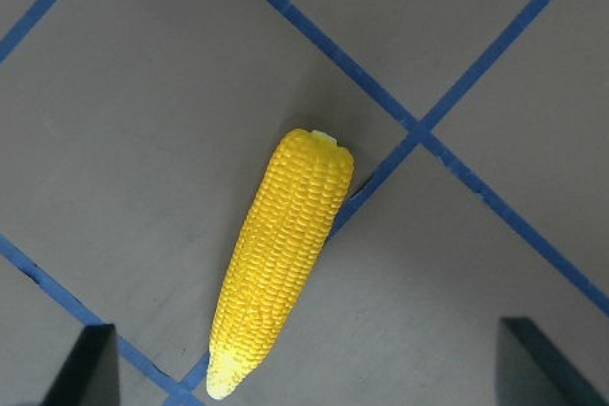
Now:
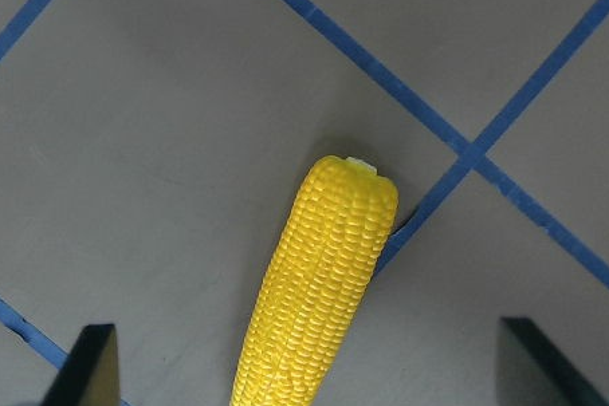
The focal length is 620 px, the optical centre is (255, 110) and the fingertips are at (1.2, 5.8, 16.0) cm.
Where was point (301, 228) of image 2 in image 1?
[271, 188]
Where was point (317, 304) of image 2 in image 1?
[283, 251]
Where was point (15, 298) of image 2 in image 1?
[28, 246]
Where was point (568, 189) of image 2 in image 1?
[500, 162]
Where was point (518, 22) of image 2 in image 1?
[461, 19]
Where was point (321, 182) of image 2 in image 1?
[289, 150]
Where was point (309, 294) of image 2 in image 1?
[277, 242]
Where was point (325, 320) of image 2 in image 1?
[290, 264]
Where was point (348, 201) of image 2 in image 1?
[310, 165]
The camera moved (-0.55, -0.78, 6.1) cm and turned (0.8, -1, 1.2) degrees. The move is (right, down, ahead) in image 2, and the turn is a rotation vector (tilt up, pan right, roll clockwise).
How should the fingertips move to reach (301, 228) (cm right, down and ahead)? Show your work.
Same point in image 1: (271, 188)
Lens distortion: small
With the camera's turn undone = (271, 188) rotated by (-0.8, 1, -1.2) degrees = (284, 196)
Disparity in y = 196 − 228 = -32 px
Pixels from centre = 196 − 110 = 86 px
Depth = (focal length × move down − pixels from centre × move ahead) / disparity = (620 × (-0.78) − 86 × 6.1) / (-32) = (-483.6 − 524.6) / (-32) = -1008.2 / (-32) = 31.5 cm
Right of the camera = (x − centre x) × depth / focal length = (301 − 255) × 31.5 / 620 = 2.3 cm
Down from the camera = (y − centre y) × depth / focal length = (228 − 110) × 31.5 / 620 = 6.0 cm
Offset = (right, down, depth) − fingertips = (2.3, 6.0, 31.5) − (1.2, 5.8, 16.0) = (1.1, 0.2, 15.5) cm
Between the fingers? no
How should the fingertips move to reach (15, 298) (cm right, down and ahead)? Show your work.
Same point in image 1: (28, 246)
Lens distortion: small
With the camera's turn undone = (28, 246) rotated by (-0.8, 1, -1.2) degrees = (42, 259)
Disparity in y = 259 − 298 = -39 px
Pixels from centre = 259 − 110 = 149 px
Depth = (focal length × move down − pixels from centre × move ahead) / disparity = (620 × (-0.78) − 149 × 6.1) / (-39) = (-483.6 − 908.9) / (-39) = -1392.5 / (-39) = 35.7 cm
Right of the camera = (x − centre x) × depth / focal length = (15 − 255) × 35.7 / 620 = -13.8 cm
Down from the camera = (y − centre y) × depth / focal length = (298 − 110) × 35.7 / 620 = 10.8 cm
Offset = (right, down, depth) − fingertips = (-13.8, 10.8, 35.7) − (1.2, 5.8, 16.0) = (-15.0, 5.0, 19.7) cm
Between the fingers? no
